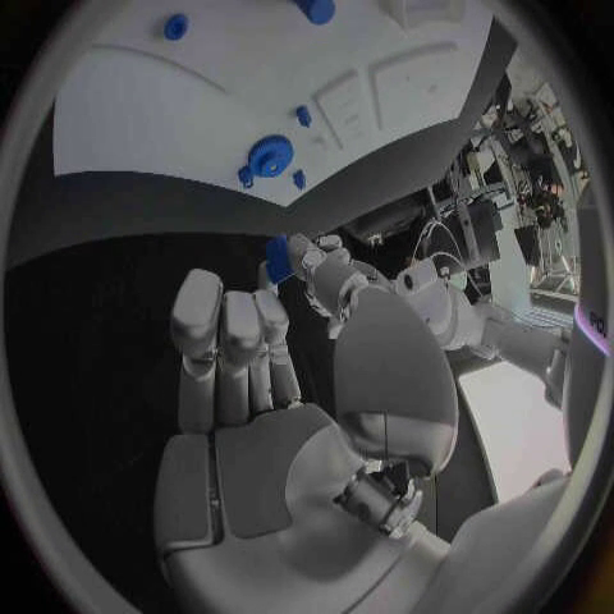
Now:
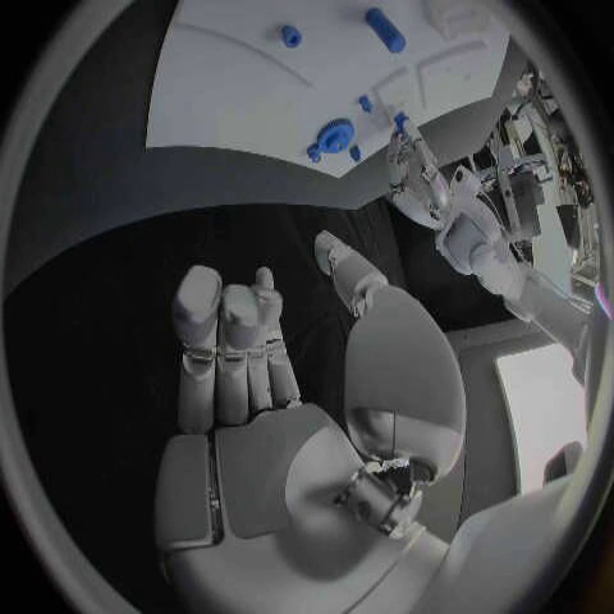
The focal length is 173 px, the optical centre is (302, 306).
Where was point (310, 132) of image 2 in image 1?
[239, 152]
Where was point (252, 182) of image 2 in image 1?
[182, 209]
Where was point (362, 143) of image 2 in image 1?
[305, 167]
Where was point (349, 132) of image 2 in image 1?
[287, 152]
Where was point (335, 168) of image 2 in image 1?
[277, 195]
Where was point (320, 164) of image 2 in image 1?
[254, 189]
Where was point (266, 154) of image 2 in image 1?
[191, 178]
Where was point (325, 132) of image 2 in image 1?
[256, 151]
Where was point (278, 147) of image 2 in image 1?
[203, 170]
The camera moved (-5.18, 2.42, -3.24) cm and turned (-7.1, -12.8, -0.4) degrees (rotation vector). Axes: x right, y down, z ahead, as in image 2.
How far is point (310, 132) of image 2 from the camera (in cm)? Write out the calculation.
In image 1: (239, 152)
Lens distortion: too large to triangulate
Depth by eye ≈ 20.4 cm
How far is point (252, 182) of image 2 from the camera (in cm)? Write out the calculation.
In image 1: (182, 209)
Lens distortion: too large to triangulate
Depth by eye ≈ 28.1 cm
